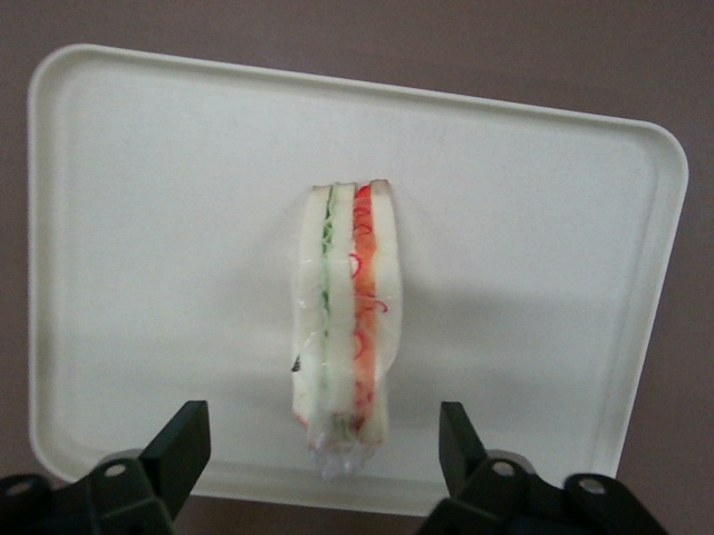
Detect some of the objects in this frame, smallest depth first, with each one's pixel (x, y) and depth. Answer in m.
wrapped sandwich: [347, 295], 0.206 m
white plastic tray: [167, 194], 0.255 m

